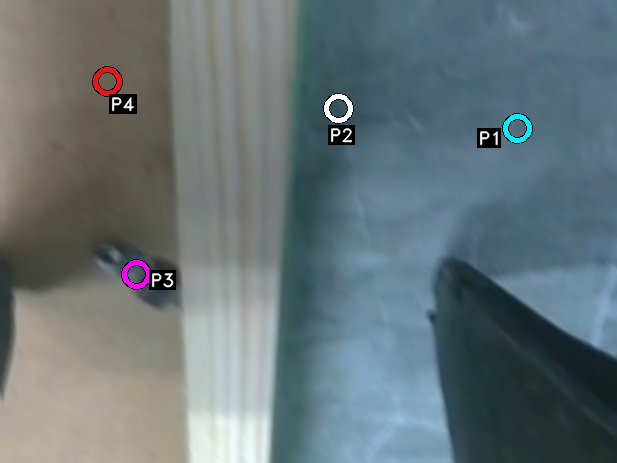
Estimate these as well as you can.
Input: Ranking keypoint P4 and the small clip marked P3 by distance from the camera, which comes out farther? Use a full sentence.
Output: Looking at keypoint P4 and the small clip marked P3, the one further back is the small clip marked P3.
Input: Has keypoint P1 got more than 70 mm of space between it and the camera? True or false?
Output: true
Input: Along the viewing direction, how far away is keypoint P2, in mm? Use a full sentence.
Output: Along the camera's viewing axis, keypoint P2 is 134 mm out.
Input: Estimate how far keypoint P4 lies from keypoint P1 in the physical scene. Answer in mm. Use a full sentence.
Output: The distance from keypoint P1 to keypoint P4 is 61 mm.
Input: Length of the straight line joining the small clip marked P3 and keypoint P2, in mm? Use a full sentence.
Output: The segment joining the small clip marked P3 and keypoint P2 has a length of 46 mm.
